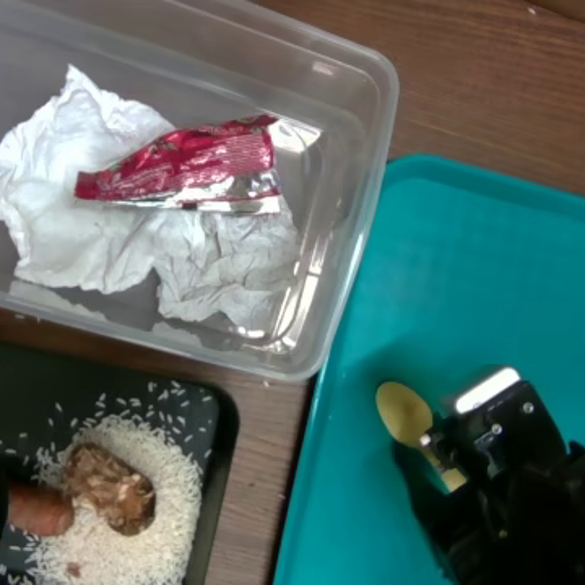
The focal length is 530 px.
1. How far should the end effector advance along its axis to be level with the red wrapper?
0.255 m
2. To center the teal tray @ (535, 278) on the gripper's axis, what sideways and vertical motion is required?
right: 0.213 m, down: 0.096 m
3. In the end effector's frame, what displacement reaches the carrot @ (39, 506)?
left: 0.142 m, down: 0.200 m, forward: 0.174 m
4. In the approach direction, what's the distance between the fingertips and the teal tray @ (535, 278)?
0.301 m
